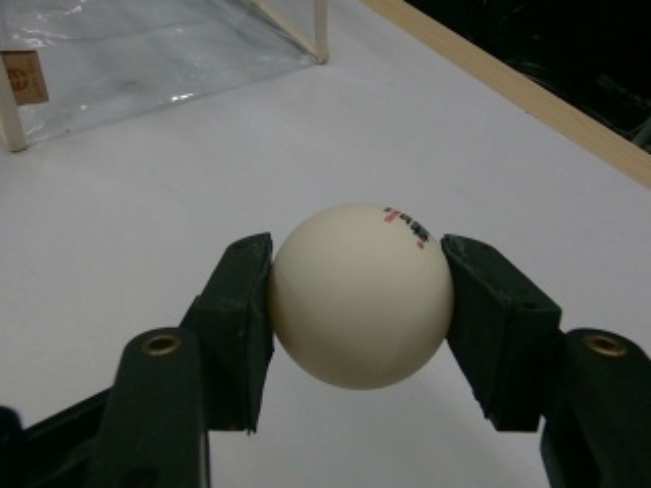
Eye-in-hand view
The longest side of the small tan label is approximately 28mm.
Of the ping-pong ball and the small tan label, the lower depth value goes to the ping-pong ball.
